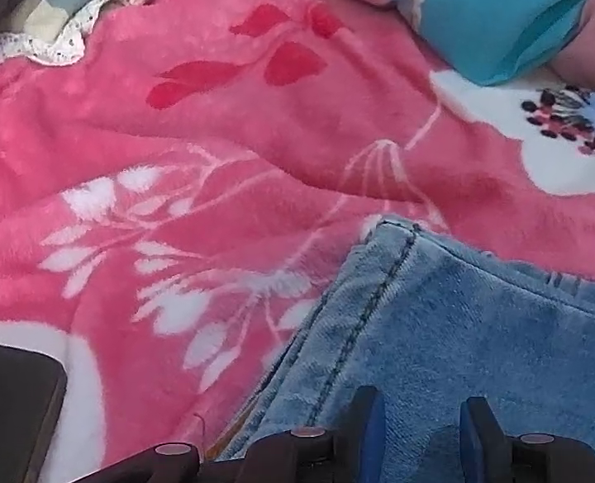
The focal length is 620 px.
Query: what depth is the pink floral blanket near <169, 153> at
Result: Roughly 26.4 centimeters
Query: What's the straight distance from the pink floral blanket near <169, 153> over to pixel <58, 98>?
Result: Roughly 12.9 centimeters
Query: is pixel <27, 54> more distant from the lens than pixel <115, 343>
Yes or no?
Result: Yes
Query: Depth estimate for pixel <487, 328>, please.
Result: Roughly 18.0 centimeters
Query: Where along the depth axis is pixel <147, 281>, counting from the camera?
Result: Roughly 22.5 centimeters
